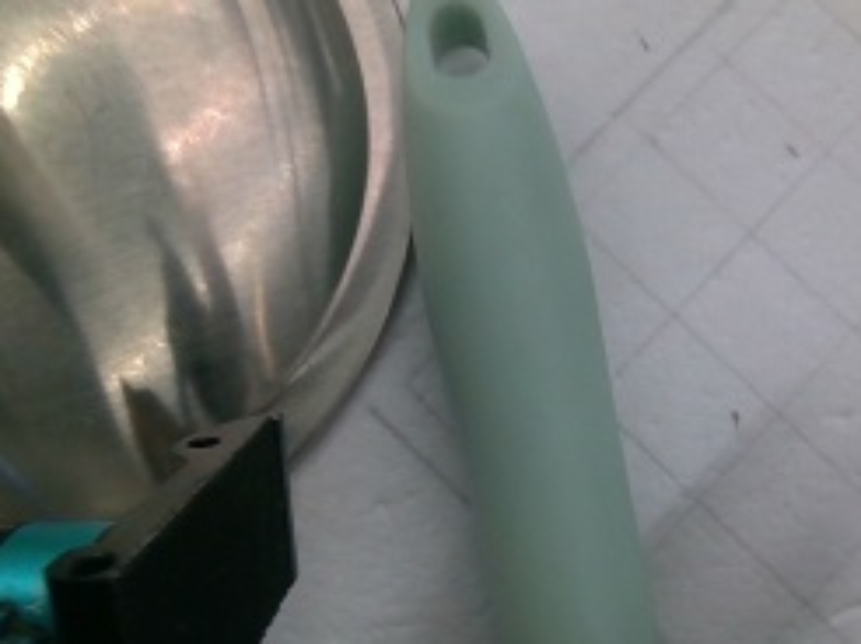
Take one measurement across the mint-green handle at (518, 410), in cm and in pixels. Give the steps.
True size ≈ 2.2 cm
Endpoints: (459, 423), (609, 391)
Size in the image = √((609 - 459)² + (423 - 391)²) = 153 px
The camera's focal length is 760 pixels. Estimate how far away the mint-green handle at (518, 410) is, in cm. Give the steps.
Depth = focal length × true size / size in the image = 760 × 2.2 / 153 = 10.9 cm
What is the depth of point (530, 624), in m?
0.10
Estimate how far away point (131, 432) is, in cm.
12.0
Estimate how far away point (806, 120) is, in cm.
13.1
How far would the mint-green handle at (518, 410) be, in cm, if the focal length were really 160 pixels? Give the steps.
Depth = focal length × true size / size in the image = 160 × 2.2 / 153 = 2.3 cm
